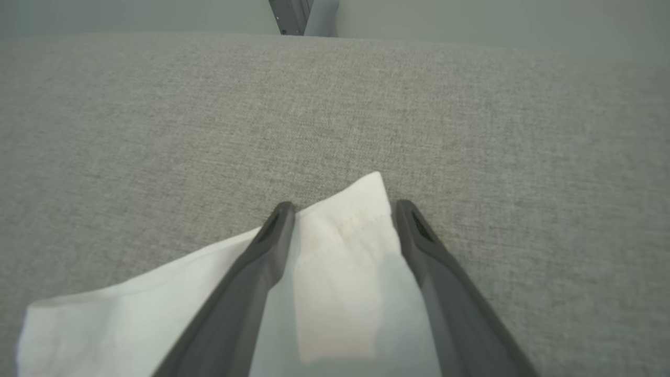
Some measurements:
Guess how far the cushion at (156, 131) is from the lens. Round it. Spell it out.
fourteen centimetres

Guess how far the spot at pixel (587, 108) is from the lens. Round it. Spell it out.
thirteen centimetres

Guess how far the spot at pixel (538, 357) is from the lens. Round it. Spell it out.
nine centimetres

